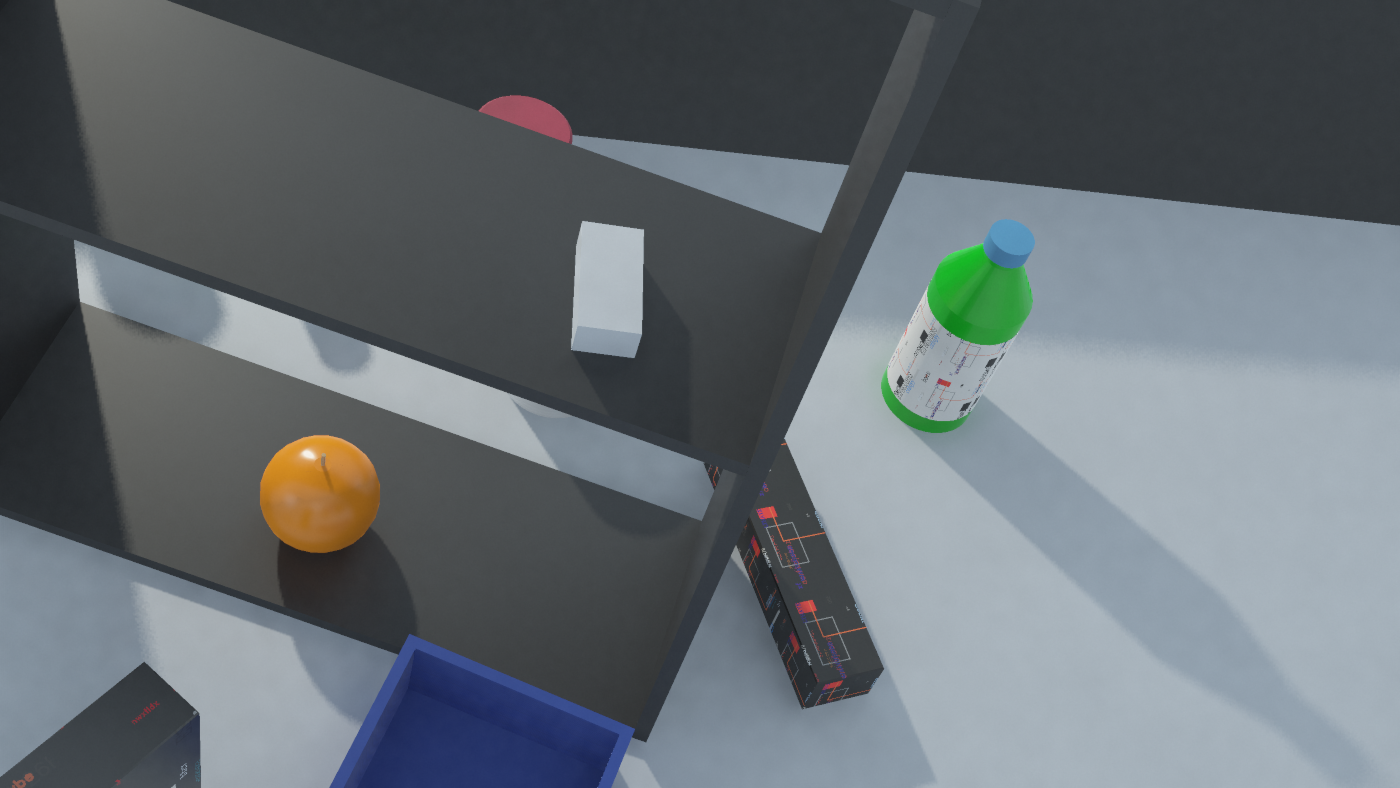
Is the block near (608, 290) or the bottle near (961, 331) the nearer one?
the block
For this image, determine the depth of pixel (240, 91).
0.883 metres
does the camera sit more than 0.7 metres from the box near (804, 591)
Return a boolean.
true
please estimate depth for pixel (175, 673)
1.011 metres
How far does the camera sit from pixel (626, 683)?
1.059 metres
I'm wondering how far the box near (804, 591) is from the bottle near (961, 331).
0.203 metres
